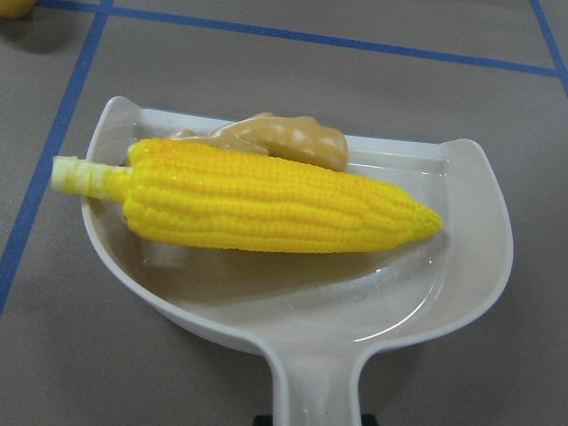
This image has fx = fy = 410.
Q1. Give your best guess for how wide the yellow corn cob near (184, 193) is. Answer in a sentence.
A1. A grasp on the yellow corn cob near (184, 193) requires a jaw opening of about 4.8 cm.

